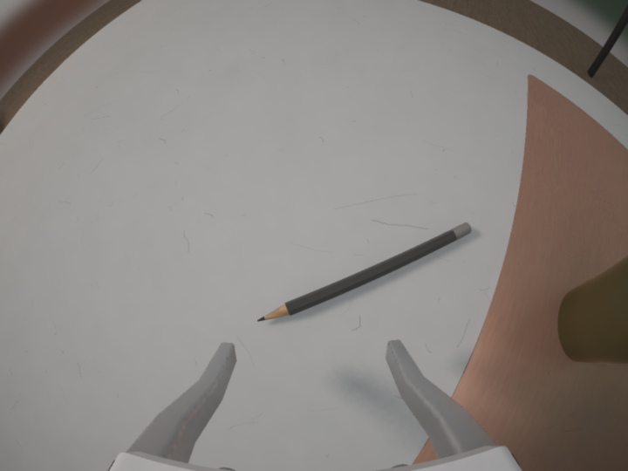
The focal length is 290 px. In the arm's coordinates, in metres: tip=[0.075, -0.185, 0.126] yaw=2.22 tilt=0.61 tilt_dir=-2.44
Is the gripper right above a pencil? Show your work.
Pencil: at (369, 274)
Where the gripper would land if it went straight down: (313, 353)
Offset right in the image ≈ 0.032 m
Offset up in the image ≈ 0.042 m
Image right, in the arm's axes = (cos(yaw), sin(yaw)) = (cos(2.22), sin(2.22)) = (-0.605, 0.797)
Image up, in the arm's axes = (-sin(yaw), cos(yaw)) = (-0.797, -0.605)
Move = offset right × image right + offset up × image up = 0.032 × (-0.605, 0.797) + 0.042 × (-0.797, -0.605) = (-0.053, 0.000) m
Goal = tip + move = (0.075, -0.185) + (-0.053, 0.000) = (0.022, -0.185) m
Distance to move = √((-0.053)² + 0.000²) = 0.053 m
Lined up (within 0.02 m)? 0.053 ≥ 0.02, so no
